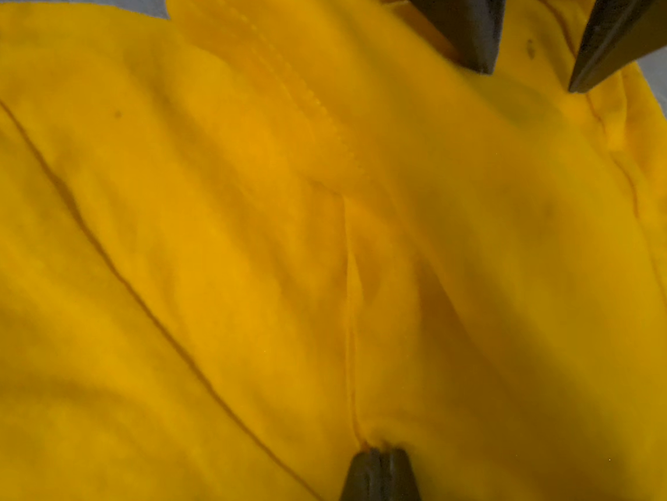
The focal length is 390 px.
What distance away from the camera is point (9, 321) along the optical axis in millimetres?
95

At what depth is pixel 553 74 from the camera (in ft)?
0.440

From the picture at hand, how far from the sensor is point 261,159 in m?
0.109

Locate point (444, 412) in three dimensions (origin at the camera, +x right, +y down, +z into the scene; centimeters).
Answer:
(2.8, 3.8, 9.6)

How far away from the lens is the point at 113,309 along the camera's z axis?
9.8cm

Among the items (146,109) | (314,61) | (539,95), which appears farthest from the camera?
(539,95)

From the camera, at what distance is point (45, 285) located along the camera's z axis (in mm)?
97

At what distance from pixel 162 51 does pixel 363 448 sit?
112 millimetres

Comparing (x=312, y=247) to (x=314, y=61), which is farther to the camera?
(x=312, y=247)

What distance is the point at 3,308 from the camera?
96mm

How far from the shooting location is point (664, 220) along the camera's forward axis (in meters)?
0.119

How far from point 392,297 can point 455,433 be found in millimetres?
35

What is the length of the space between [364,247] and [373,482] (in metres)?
0.053

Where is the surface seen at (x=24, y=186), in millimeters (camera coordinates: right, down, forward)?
(-71, -14, 101)

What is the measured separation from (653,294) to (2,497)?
0.162 metres

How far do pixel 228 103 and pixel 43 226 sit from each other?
51 millimetres

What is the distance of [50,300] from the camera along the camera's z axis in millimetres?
97

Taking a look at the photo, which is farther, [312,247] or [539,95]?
[539,95]

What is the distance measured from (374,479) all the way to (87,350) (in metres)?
0.069

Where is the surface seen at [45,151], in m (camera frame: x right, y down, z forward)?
(-0.070, -0.023, 0.105)

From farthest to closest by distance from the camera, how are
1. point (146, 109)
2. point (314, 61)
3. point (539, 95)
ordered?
point (539, 95) > point (146, 109) > point (314, 61)

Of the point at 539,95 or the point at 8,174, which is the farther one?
the point at 539,95

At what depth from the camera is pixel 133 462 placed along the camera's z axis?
9.1 centimetres
